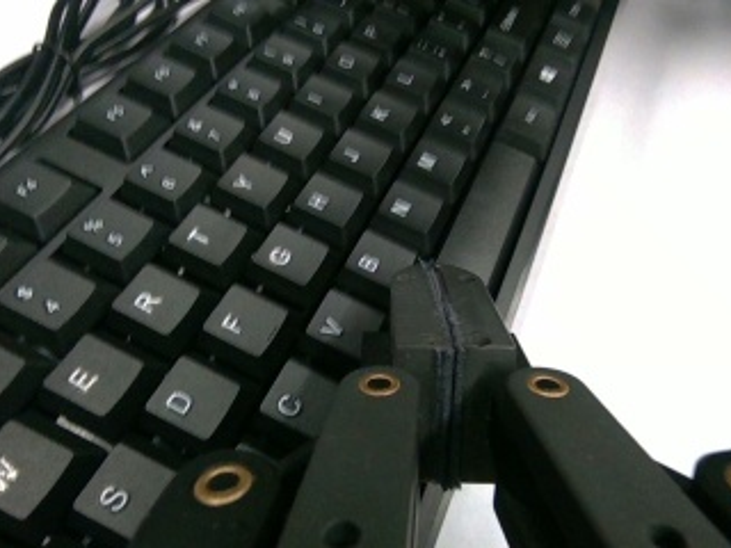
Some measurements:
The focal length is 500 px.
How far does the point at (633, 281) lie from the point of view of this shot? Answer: 15 centimeters
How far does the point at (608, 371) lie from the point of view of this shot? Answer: 13 centimeters
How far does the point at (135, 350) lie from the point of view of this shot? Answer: 10 centimeters
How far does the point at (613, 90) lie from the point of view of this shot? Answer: 20 centimeters
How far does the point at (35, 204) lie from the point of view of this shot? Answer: 12 centimeters
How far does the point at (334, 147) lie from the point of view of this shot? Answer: 14 centimeters
